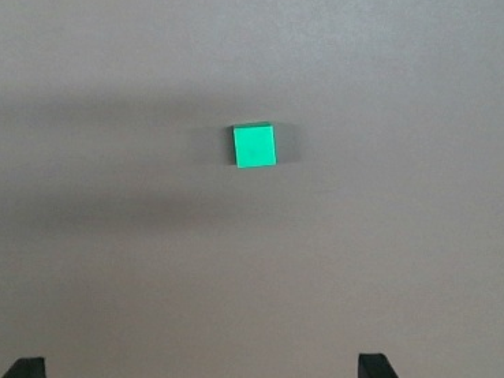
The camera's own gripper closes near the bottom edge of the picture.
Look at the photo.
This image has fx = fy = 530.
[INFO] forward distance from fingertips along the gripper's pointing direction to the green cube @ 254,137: 32.1 centimetres
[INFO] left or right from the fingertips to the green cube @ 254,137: right
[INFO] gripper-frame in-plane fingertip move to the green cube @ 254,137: 2.8 centimetres to the right, then 5.5 centimetres up
